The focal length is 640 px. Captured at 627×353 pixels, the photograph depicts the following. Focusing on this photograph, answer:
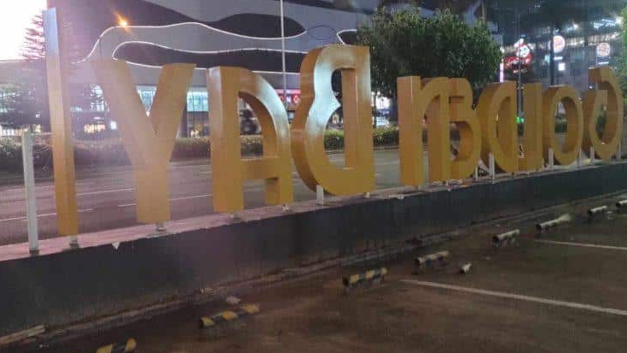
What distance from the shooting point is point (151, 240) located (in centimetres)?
702

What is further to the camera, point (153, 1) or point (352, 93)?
point (153, 1)

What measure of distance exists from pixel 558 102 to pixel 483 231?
4361 mm

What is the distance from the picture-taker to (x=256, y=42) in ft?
176

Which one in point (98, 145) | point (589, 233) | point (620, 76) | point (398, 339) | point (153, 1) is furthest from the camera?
point (153, 1)

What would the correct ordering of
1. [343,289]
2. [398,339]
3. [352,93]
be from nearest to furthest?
[398,339] < [343,289] < [352,93]

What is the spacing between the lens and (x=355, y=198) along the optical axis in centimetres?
1012

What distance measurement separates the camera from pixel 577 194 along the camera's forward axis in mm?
15147

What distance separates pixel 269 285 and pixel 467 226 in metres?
5.00

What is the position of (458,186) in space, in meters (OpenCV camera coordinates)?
(2.63, 0.19, 11.76)

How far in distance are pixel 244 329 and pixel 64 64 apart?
3.24m

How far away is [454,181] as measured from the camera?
12.3 m

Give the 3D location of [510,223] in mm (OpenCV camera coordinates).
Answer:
(3819, 912, 12589)

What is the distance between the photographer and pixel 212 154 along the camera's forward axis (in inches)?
308

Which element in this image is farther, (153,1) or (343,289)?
(153,1)

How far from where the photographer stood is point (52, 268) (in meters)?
6.15

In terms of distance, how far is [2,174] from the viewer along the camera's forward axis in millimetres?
25834

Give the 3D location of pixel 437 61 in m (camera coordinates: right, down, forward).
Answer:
(7.44, -6.95, 38.92)

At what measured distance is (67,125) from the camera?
644cm

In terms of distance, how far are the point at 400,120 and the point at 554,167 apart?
19.9ft

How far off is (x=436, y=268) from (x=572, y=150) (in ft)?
25.8

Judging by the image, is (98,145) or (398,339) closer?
(398,339)

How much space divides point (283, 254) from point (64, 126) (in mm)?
3416
